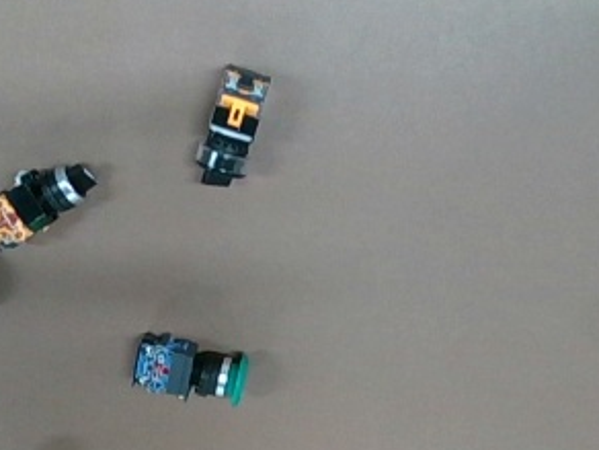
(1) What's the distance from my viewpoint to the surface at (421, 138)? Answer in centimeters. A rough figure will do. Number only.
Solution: 55
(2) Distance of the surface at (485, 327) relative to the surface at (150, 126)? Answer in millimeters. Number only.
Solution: 277
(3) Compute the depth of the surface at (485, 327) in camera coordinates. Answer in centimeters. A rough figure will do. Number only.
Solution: 58
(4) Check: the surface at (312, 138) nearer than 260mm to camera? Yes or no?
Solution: no
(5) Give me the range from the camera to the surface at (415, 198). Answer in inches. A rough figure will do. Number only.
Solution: 22
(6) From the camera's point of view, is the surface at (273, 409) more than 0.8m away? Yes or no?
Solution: no
